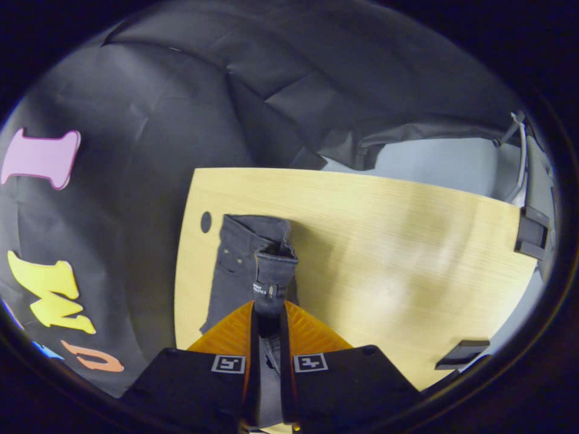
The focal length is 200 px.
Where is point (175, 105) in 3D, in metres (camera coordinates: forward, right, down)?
(0.394, -0.309, -0.367)

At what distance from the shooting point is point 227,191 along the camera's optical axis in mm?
408

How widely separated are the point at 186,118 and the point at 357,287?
2.009ft

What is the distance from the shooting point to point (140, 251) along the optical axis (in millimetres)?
426

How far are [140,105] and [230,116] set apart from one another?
29.5 cm

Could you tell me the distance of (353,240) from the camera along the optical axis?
23.6cm

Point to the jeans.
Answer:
(242, 252)

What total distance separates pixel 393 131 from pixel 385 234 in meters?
0.874

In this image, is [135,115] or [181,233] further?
[181,233]

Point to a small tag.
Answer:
[260,289]

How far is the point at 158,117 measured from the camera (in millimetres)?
377

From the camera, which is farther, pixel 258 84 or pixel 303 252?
pixel 258 84

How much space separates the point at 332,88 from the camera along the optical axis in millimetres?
589

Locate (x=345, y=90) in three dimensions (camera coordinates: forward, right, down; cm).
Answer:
(59.9, 24.5, -57.1)

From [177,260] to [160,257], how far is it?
63 millimetres

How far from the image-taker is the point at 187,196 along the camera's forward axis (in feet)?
1.746

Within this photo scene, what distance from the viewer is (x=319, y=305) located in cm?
25.1

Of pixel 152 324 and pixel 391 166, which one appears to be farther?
pixel 391 166

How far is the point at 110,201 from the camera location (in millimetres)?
333
